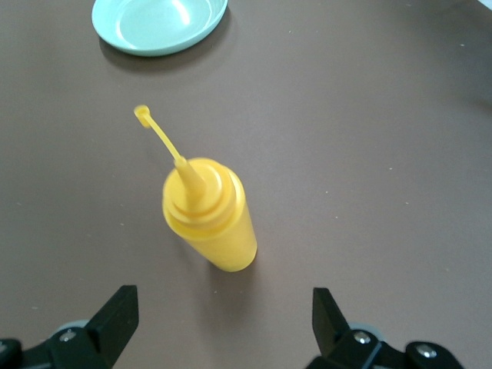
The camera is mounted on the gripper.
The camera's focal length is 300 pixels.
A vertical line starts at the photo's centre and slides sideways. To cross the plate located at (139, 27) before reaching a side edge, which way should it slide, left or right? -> Left
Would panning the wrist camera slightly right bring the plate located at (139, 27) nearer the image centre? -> No
